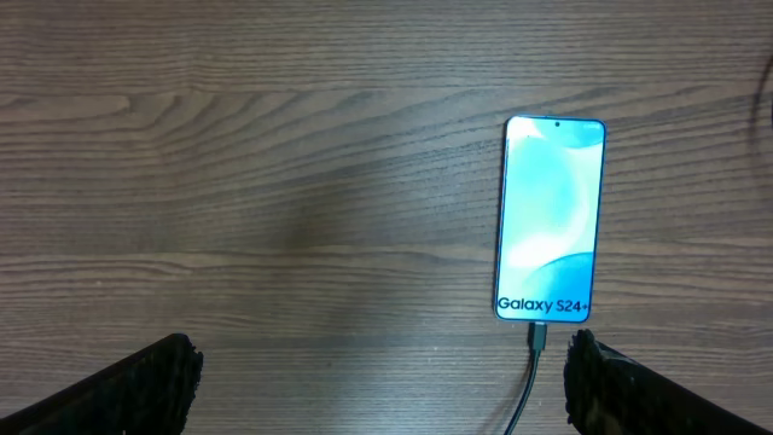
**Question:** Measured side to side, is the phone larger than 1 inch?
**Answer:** Yes.

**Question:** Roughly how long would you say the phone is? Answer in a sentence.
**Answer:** From one end to the other, the phone is roughly 6.2 inches.

